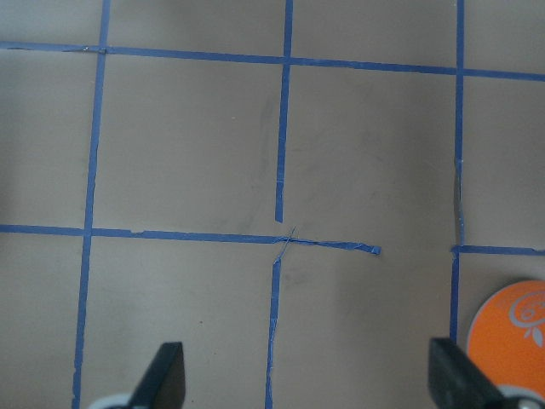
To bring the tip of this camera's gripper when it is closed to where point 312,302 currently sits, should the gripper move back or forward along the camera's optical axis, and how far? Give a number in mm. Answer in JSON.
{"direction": "forward", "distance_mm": 353}

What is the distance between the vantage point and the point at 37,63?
0.512 metres

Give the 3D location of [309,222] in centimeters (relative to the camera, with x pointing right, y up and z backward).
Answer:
(4.7, -2.2, -51.8)

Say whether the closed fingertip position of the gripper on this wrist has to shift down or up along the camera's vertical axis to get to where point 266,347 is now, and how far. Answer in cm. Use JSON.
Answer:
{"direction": "down", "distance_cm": 12.4}

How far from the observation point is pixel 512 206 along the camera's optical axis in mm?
530

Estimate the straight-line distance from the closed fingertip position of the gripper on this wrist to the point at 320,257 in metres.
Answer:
0.360

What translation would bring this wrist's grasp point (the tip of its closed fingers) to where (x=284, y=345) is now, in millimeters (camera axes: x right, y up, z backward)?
(2, -122, -349)

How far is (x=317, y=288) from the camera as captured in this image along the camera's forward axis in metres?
0.515

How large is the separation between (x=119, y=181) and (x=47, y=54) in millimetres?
193

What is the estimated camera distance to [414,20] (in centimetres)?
53.4

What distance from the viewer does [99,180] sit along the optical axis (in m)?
0.509

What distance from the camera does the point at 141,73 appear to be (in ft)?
1.695

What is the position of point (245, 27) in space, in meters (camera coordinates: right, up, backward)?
(-0.037, 0.237, -0.525)

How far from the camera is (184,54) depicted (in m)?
0.520

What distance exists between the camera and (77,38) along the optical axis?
0.515 metres

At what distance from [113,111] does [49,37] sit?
0.129 m

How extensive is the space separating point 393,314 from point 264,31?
410mm

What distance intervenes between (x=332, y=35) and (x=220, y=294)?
373 mm

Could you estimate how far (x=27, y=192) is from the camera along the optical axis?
0.504m

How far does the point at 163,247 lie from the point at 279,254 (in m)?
0.150

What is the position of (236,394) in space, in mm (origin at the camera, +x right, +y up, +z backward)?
(-48, -241, -505)

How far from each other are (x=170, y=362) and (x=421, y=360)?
0.473 m
